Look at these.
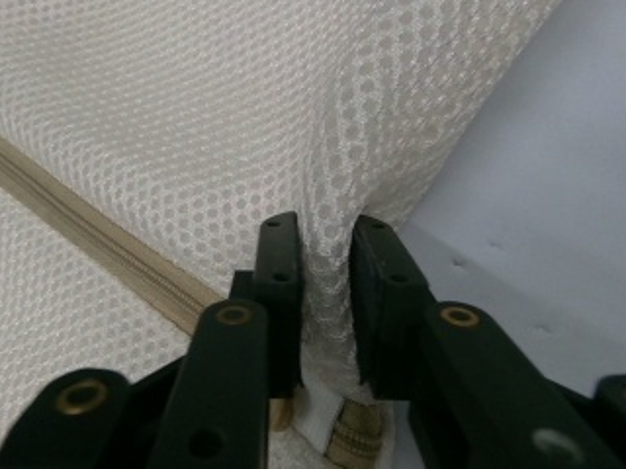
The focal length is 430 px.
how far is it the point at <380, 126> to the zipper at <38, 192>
142 mm.
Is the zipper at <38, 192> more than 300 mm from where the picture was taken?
No.
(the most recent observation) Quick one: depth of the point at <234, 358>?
61 mm.
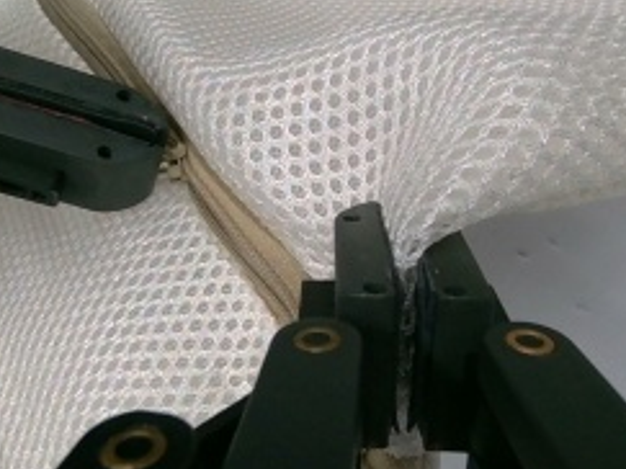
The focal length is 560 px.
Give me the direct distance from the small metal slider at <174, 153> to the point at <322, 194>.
52 mm.
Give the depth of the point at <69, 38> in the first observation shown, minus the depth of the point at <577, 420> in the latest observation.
118 mm.
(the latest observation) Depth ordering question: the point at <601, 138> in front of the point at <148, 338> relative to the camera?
Yes.
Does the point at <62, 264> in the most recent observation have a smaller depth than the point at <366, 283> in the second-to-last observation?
No.
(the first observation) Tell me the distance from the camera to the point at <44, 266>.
155 mm.
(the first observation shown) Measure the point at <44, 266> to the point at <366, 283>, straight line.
134 mm.
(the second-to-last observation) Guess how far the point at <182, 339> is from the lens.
129 mm.
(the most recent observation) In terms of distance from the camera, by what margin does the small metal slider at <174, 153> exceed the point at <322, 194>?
33 mm.
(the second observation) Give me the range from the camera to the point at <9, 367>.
147 mm.
